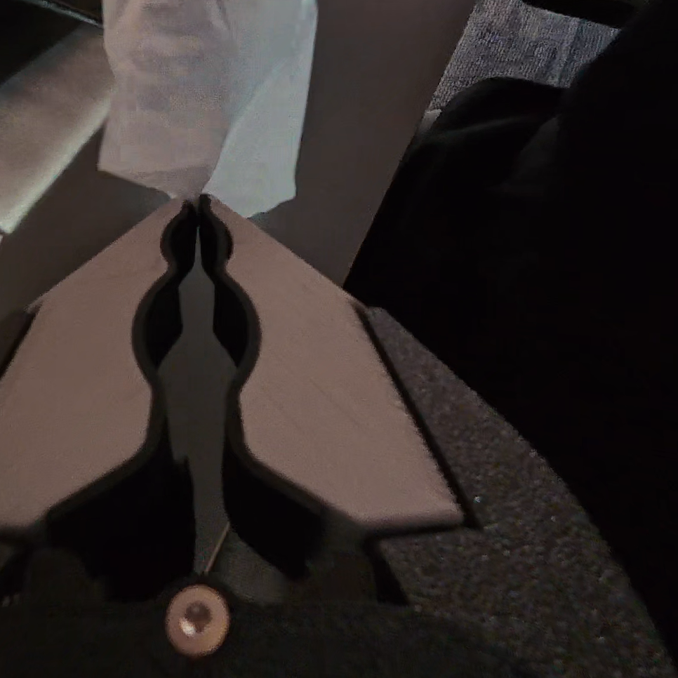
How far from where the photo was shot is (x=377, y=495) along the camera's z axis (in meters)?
0.073

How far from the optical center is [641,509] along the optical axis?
0.223 metres

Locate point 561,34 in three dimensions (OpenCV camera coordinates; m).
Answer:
(0.507, -0.728, 1.398)

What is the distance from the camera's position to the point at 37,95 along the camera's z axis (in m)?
0.208

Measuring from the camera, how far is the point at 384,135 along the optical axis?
0.248m

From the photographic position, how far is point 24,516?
0.061m

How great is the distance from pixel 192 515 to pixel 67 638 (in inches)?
5.23

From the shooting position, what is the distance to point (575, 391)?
0.855 ft

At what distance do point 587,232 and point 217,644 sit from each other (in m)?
0.257

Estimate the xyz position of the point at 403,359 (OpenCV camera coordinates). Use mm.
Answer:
(9, 2, 92)

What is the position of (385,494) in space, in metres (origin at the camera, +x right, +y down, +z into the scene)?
(0.004, 0.018, 0.073)

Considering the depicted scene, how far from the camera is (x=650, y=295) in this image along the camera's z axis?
23.7 cm

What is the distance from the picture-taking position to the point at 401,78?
0.263 meters

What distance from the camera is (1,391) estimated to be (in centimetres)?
7.2
